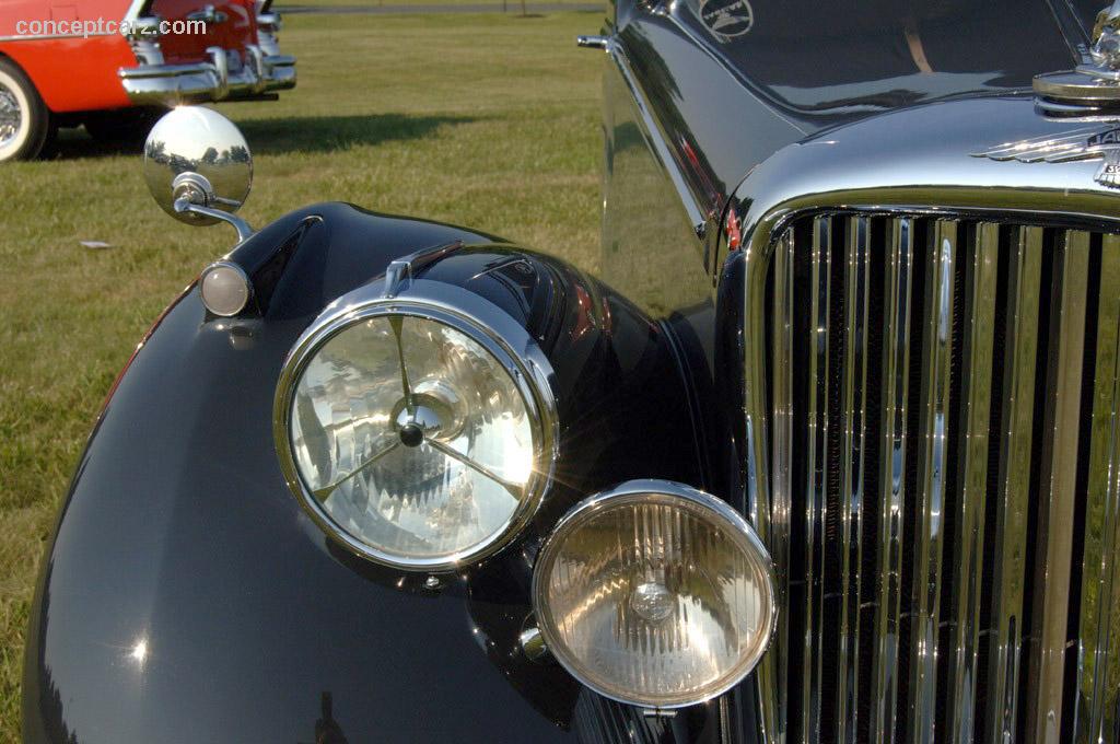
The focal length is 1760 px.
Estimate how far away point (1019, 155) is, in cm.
175.5
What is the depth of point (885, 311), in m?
1.792
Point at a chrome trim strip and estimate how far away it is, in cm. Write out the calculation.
Pixel: (660, 143)
Endpoints: (608, 38), (704, 237)
Span in pixels = √((704 - 608)² + (237 - 38)²) = 221 px
Physical span ≈ 28.0 cm
Distance = focal length × physical span / span in pixels = 1760 × 28.0 / 221 = 223.0 cm
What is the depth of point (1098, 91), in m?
1.781
